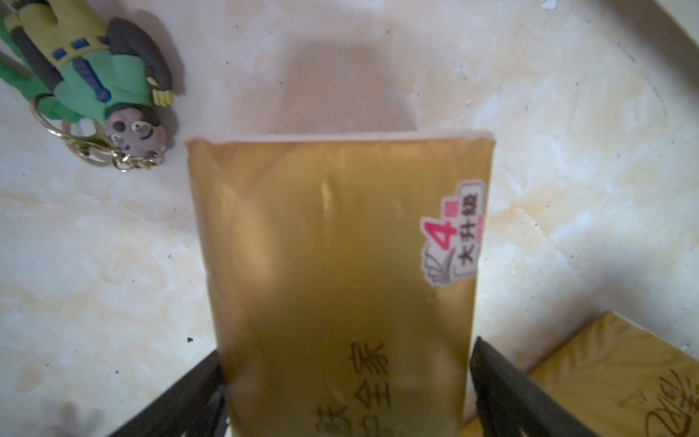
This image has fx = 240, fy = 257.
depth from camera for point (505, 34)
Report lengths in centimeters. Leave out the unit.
12.0
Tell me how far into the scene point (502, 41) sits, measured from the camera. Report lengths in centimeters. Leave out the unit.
12.1
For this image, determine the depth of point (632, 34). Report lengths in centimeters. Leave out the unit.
12.3
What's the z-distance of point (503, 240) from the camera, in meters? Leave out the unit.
0.144
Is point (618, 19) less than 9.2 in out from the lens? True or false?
true
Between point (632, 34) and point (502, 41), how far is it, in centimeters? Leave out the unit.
6.7
